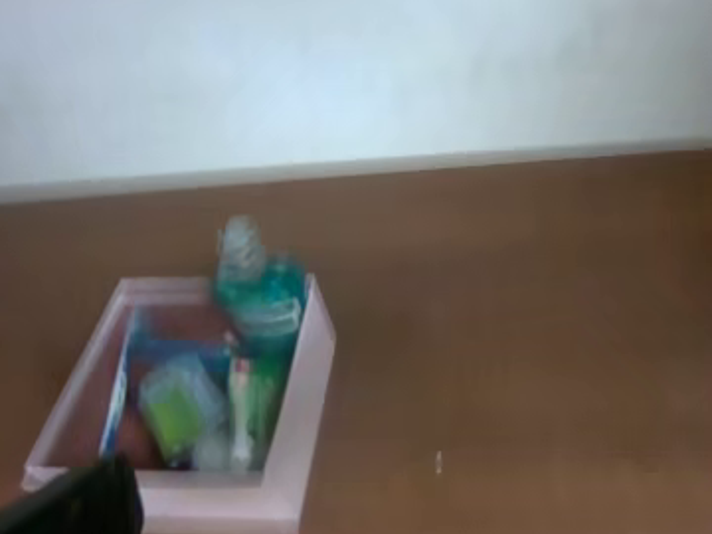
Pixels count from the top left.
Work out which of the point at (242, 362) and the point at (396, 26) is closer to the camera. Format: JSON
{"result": "point at (242, 362)"}
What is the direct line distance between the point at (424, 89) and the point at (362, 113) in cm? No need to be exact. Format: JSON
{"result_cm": 8}
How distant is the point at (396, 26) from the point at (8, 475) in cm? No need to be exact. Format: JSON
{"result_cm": 59}
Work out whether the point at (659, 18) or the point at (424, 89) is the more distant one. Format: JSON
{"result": "point at (424, 89)"}
